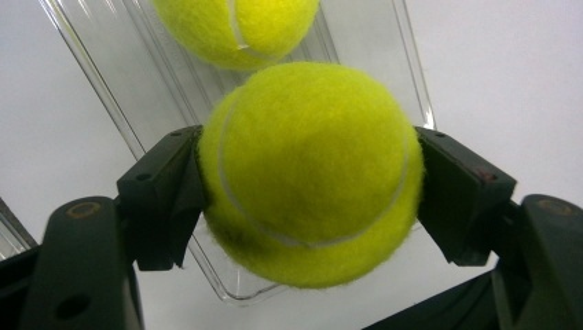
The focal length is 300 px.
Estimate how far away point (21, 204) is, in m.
0.164
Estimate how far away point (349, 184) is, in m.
0.070
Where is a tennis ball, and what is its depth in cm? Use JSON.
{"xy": [310, 158], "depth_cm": 7.0}
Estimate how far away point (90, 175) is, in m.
0.165
